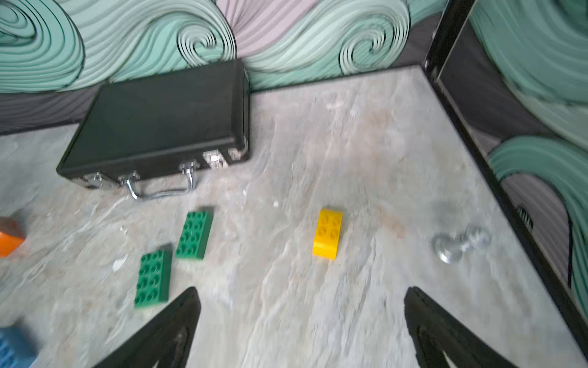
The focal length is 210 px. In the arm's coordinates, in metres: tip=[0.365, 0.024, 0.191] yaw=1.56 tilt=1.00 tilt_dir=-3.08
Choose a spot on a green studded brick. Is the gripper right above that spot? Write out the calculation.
Green studded brick: pixel (194, 236)
Spot straight below the gripper: (315, 308)
Error right in the image ≈ -0.170 m
Error up in the image ≈ 0.081 m
Image right, in the arm's axes = (cos(yaw), sin(yaw)) = (cos(1.56), sin(1.56)) = (0.011, 1.000)
Image up, in the arm's axes = (-sin(yaw), cos(yaw)) = (-1.000, 0.011)
Move = error right · image right + error up · image up = -0.170 · (0.011, 1.000) + 0.081 · (-1.000, 0.011) = (-0.083, -0.169) m
Target = tip + move = (0.365, 0.024) + (-0.083, -0.169) = (0.282, -0.145) m
Length of the move = √((-0.083)² + (-0.169)²) = 0.188 m
Lined up (within 0.02 m)? 0.188 ≥ 0.02, so no
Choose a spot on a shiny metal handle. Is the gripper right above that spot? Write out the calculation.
Shiny metal handle: pixel (161, 193)
Spot straight below the gripper: (315, 308)
Error right in the image ≈ -0.257 m
Error up in the image ≈ 0.155 m
Image right, in the arm's axes = (cos(yaw), sin(yaw)) = (cos(1.56), sin(1.56)) = (0.011, 1.000)
Image up, in the arm's axes = (-sin(yaw), cos(yaw)) = (-1.000, 0.011)
Move = error right · image right + error up · image up = -0.257 · (0.011, 1.000) + 0.155 · (-1.000, 0.011) = (-0.158, -0.255) m
Target = tip + move = (0.365, 0.024) + (-0.158, -0.255) = (0.207, -0.231) m
Length of the move = √((-0.158)² + (-0.255)²) = 0.300 m
Lined up (within 0.02 m)? 0.300 ≥ 0.02, so no
